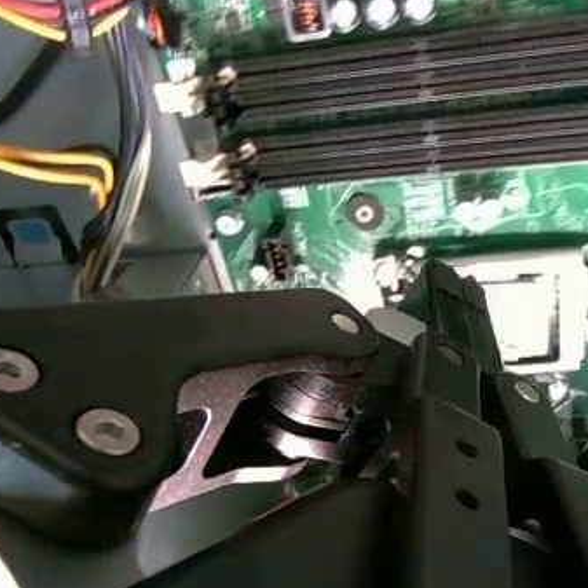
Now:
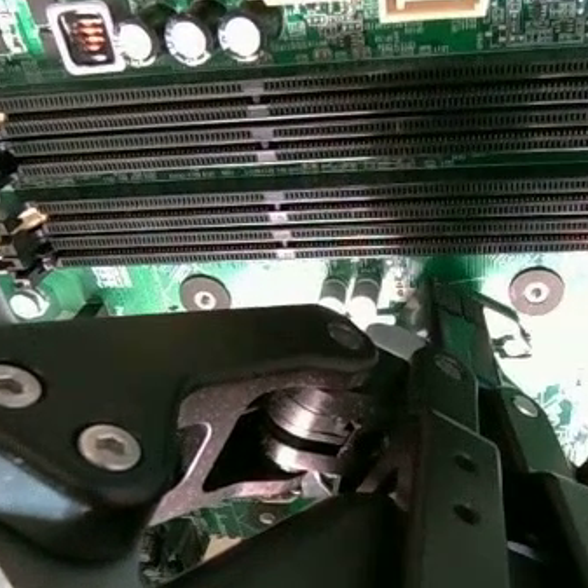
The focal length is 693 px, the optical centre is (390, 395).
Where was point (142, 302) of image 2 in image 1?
[315, 218]
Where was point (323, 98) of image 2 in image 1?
[468, 49]
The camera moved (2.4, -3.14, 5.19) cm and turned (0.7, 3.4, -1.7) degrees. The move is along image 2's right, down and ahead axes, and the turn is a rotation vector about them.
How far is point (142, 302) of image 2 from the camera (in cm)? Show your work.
In image 1: (315, 218)
Lens distortion: small
Without the rotation = (315, 218) rotated by (-0.7, -3.4, 1.7) degrees = (279, 223)
Parallax in x = 279 - 142 = 137 px
Pixels from centre = 279 - 390 = -111 px
Depth = (focal length * move right - pixels from centre * move ahead) / parallax = (693 * 2.4 - (-111) * 5.19) / 137 = (1663.2 - (-576.09)) / 137 = 2239.29 / 137 = 16.3 cm
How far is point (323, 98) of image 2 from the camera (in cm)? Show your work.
In image 1: (468, 49)
Lens distortion: small
Without the rotation = (468, 49) rotated by (-0.7, -3.4, 1.7) degrees = (436, 63)
Parallax in x = 436 - 323 = 113 px
Pixels from centre = 436 - 390 = 46 px
Depth = (focal length * move right - pixels from centre * move ahead) / parallax = (693 * 2.4 - 46 * 5.19) / 113 = (1663.2 - 238.74) / 113 = 1424.46 / 113 = 12.6 cm
